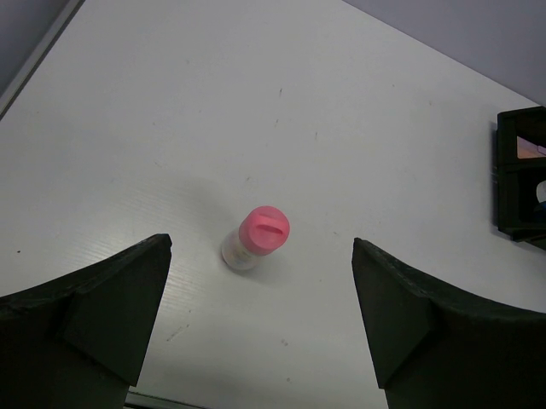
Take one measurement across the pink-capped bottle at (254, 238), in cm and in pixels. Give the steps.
Real span ≈ 3.6 cm
Edges: (240, 224), (269, 252)
Apparent span = √((269 - 240)² + (252 - 224)²) = 40 px
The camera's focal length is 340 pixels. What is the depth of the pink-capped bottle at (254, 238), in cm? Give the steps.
Distance from the camera = focal length · real span / apparent span = 340 · 3.6 / 40 = 30.6 cm
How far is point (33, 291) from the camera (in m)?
0.08
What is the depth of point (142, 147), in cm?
41.3
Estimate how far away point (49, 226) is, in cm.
35.4
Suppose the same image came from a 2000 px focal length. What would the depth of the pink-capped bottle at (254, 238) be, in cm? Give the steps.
Distance from the camera = focal length · real span / apparent span = 2000 · 3.6 / 40 = 180.0 cm
